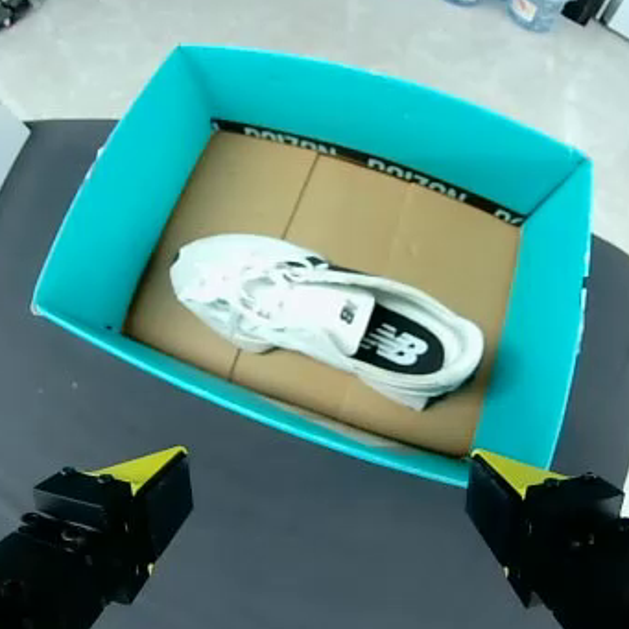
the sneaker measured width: 7.3 centimeters
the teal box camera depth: 32.9 centimeters
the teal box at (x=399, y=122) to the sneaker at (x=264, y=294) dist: 20.2 centimeters
